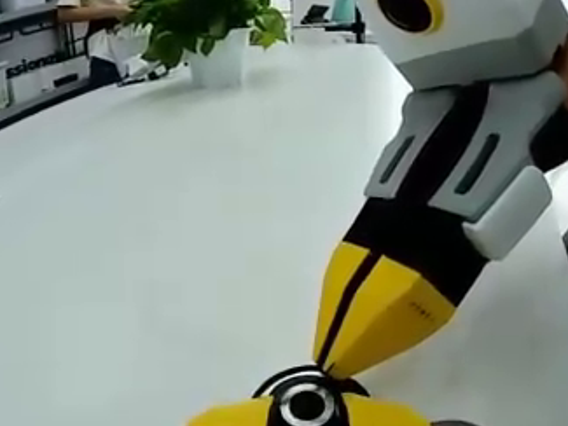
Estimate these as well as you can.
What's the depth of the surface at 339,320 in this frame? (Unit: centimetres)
approximately 12.6 centimetres
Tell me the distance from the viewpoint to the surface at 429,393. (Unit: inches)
approximately 5.4 inches
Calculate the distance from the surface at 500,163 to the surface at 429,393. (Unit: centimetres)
approximately 10.2 centimetres
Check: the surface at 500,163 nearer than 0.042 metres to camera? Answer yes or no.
no
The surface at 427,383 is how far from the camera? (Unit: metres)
approximately 0.141 metres
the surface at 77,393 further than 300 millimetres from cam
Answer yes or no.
no
